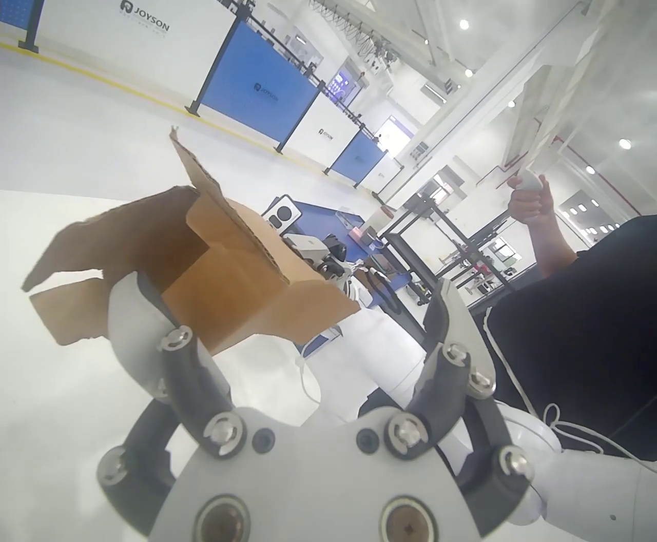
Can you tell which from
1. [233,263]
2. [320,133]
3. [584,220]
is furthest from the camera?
[584,220]

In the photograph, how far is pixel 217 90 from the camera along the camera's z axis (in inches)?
106.95

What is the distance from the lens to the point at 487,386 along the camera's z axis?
8.0 centimetres

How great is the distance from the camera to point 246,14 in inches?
88.13

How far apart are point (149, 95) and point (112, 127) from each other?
97.7 centimetres

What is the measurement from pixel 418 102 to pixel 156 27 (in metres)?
5.55

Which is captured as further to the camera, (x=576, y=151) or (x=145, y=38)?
(x=576, y=151)

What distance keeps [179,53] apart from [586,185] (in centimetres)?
751.2

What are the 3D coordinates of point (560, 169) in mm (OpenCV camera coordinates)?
(5559, -2342, 5277)

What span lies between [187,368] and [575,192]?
764.1cm

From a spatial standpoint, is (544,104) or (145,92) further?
(544,104)

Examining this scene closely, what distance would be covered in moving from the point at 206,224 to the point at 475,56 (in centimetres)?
727.9

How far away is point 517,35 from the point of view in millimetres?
3987

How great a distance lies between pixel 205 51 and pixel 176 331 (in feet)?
11.02

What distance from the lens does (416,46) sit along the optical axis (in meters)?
4.80

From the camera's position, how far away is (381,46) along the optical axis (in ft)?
16.79

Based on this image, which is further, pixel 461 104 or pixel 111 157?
pixel 461 104

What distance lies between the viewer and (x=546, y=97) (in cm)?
494.2

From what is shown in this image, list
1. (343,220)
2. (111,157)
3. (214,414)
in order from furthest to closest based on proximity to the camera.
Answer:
(111,157) → (343,220) → (214,414)

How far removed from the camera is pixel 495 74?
441.5cm

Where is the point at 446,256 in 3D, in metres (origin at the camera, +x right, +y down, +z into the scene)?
(2.655, -0.304, 5.084)

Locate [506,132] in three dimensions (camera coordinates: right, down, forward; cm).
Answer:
(457.2, -338.1, 571.3)

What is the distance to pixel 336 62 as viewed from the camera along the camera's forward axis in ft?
16.66
